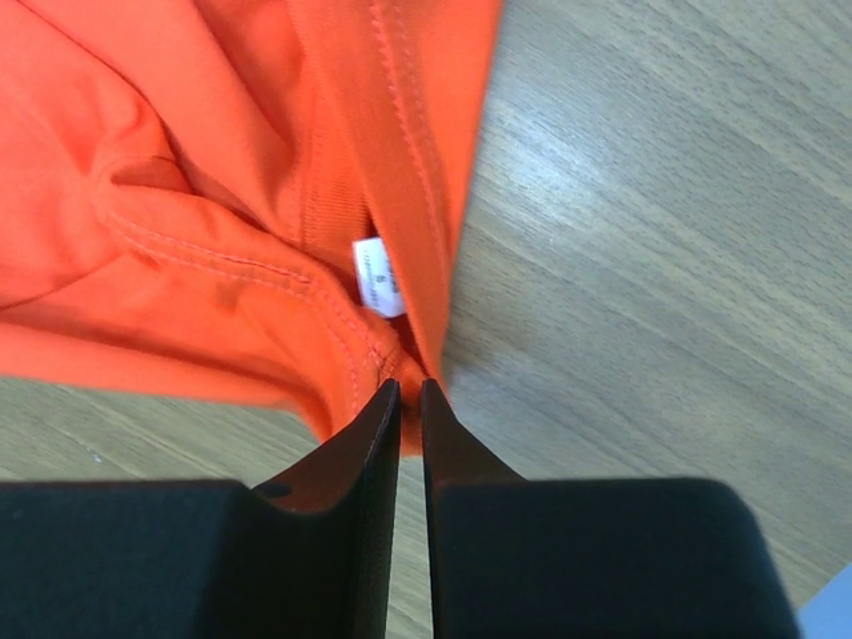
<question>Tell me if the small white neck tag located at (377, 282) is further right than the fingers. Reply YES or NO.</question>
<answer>NO.</answer>
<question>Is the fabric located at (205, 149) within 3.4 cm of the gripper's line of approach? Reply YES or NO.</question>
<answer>NO.</answer>
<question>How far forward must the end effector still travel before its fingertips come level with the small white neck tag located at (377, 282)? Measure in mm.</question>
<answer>37 mm.</answer>
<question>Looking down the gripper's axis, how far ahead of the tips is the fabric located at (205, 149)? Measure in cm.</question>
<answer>6.6 cm.</answer>
